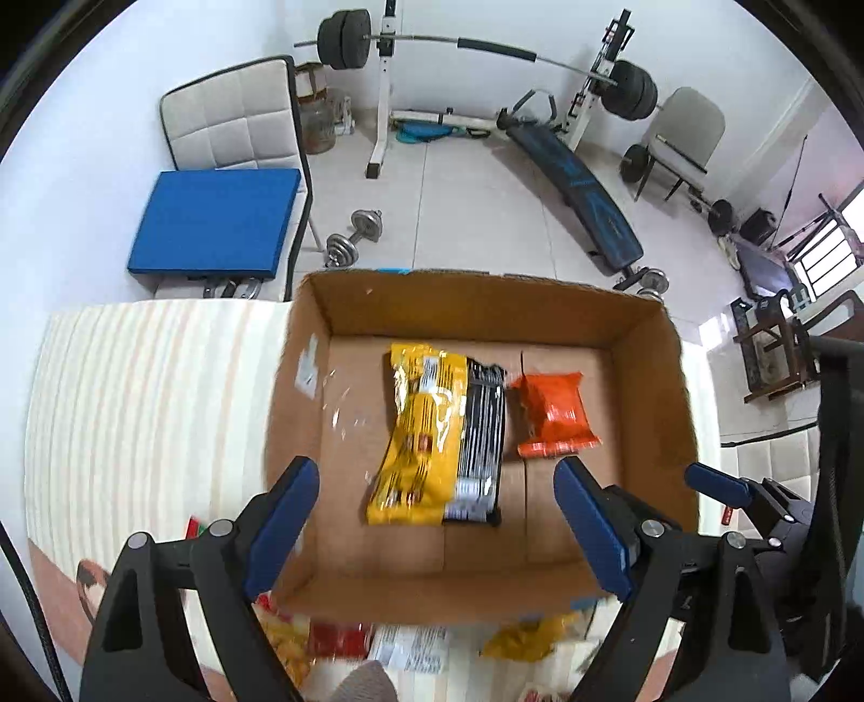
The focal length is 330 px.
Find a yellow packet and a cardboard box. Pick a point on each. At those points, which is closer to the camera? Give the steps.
Yellow packet: pixel (415, 486), depth ≈ 26.2 cm
Cardboard box: pixel (331, 413), depth ≈ 30.8 cm
Comparison: 26.2 < 30.8
Closer to the camera: yellow packet
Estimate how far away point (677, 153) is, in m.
1.17
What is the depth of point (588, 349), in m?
0.34
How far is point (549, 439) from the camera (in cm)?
28.1
